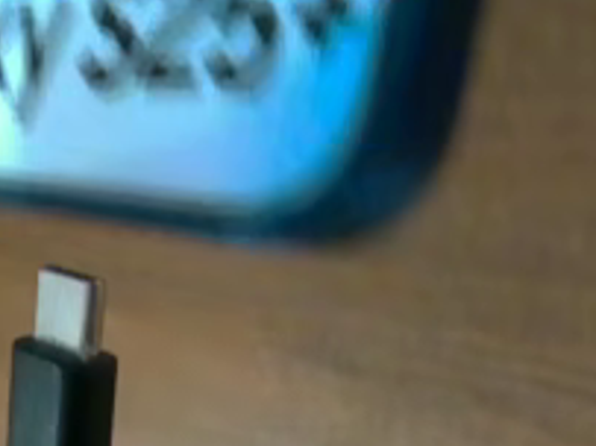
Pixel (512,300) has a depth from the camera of 311 millimetres.
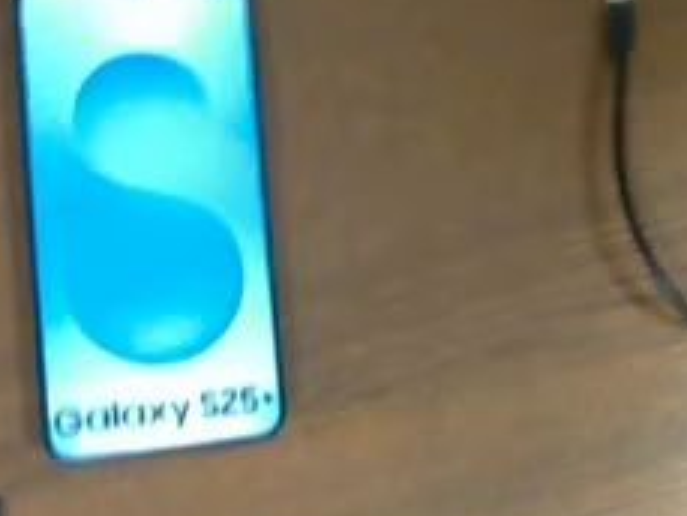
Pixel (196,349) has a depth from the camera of 332 millimetres.
